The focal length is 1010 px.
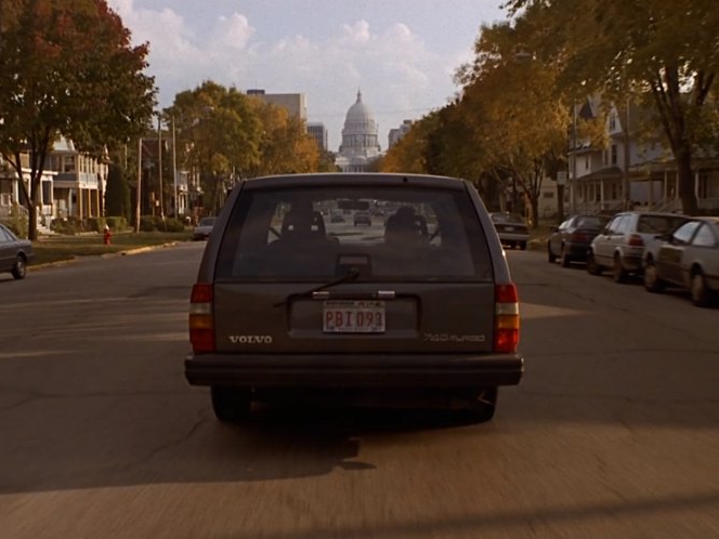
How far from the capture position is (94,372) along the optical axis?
1000cm

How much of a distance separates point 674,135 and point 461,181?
83.0ft

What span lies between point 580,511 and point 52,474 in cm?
320

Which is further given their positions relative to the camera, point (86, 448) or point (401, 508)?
point (86, 448)

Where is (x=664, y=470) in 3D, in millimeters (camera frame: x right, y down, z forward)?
(1915, 1262, 6380)

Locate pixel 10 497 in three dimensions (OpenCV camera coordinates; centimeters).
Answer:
(-201, 131, 583)

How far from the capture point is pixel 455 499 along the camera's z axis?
5.74 metres

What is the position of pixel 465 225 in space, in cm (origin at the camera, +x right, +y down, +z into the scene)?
(69, -29, 665)

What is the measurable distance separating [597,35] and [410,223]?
19.8 m

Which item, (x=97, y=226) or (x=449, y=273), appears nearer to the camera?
(x=449, y=273)

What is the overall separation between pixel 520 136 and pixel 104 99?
2065cm

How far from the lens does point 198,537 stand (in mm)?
5096

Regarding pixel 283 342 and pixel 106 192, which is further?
pixel 106 192

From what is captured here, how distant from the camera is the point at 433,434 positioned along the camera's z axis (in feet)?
23.8

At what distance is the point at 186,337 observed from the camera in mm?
12440

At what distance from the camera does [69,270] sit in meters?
27.9

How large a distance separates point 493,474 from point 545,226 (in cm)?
5830

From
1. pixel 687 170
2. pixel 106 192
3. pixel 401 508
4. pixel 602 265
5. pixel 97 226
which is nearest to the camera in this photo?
pixel 401 508

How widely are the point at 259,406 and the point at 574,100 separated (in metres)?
22.5

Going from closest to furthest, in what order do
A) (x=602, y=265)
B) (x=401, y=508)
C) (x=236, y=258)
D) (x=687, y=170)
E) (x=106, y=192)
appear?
(x=401, y=508) → (x=236, y=258) → (x=602, y=265) → (x=687, y=170) → (x=106, y=192)

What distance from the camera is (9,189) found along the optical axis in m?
70.9

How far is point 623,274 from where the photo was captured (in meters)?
21.6

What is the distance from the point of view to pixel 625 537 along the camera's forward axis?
5121mm
